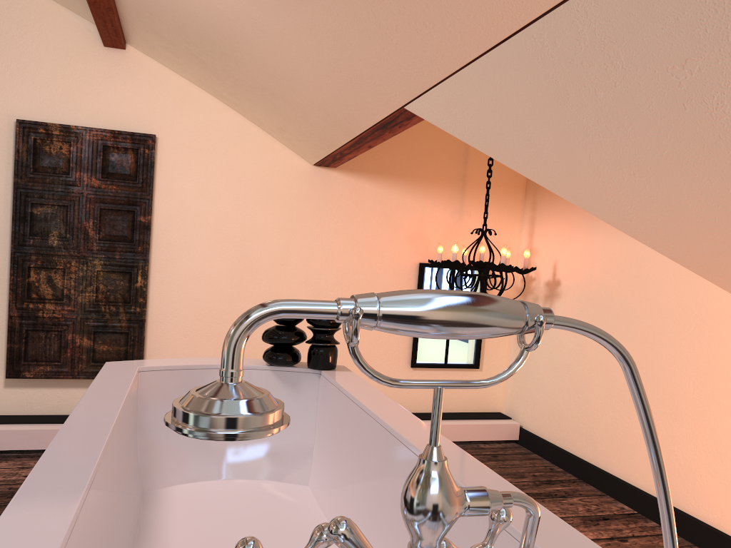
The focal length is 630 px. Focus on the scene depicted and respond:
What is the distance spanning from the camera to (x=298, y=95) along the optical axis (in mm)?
2627

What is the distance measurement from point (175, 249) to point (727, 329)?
2612 millimetres

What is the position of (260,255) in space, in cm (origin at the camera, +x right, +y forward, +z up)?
(-58, 351, 25)

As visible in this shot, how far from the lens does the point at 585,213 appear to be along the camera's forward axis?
333 cm

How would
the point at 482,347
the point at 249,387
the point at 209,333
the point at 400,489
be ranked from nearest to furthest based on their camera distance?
the point at 249,387 < the point at 400,489 < the point at 209,333 < the point at 482,347

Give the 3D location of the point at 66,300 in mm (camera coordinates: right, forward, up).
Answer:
(-1514, 3205, -7)

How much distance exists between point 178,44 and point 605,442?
2746mm

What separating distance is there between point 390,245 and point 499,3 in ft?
7.83

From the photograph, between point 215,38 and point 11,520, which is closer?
point 11,520

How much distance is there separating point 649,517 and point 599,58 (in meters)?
2.22

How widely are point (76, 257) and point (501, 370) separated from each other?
8.34ft

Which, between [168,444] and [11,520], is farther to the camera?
[168,444]

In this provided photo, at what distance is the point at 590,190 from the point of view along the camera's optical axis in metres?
1.52

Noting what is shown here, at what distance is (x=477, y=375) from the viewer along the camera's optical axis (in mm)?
3953

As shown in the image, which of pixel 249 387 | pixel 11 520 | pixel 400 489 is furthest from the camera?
pixel 400 489

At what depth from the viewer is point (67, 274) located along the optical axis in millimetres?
3196

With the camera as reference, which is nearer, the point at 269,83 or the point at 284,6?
the point at 284,6

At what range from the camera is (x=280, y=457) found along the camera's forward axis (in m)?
2.12

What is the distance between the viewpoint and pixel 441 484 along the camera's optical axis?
1.32ft

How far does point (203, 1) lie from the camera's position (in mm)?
2256

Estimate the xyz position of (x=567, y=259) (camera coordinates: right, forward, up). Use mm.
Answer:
(1105, 3454, 218)

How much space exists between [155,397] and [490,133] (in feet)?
4.29

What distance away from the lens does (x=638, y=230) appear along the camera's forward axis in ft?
4.78
